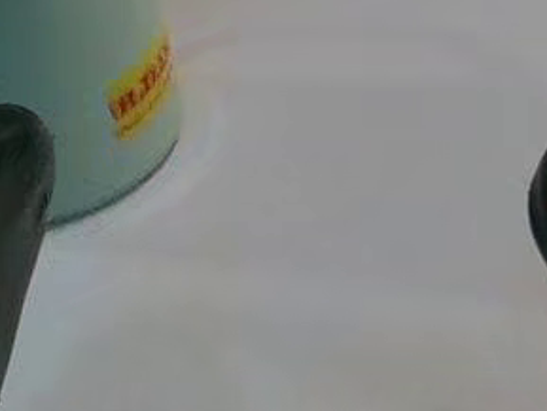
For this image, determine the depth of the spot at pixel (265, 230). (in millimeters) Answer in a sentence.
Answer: The estimated depth of the spot at pixel (265, 230) from the camera is 189 millimeters.
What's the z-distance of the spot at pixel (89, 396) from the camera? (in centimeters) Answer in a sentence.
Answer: The camera is separated from the spot at pixel (89, 396) by 15.8 centimeters.
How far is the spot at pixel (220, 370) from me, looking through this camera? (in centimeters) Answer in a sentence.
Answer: The distance between the lens and the spot at pixel (220, 370) is 15.9 centimeters.
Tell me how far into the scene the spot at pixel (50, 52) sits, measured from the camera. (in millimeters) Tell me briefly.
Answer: The spot at pixel (50, 52) sits 166 millimeters from the camera.
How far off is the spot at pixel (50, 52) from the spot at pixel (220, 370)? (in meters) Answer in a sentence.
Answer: The estimated distance from the spot at pixel (50, 52) to the spot at pixel (220, 370) is 0.077 meters.
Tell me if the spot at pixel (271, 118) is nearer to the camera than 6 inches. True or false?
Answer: False
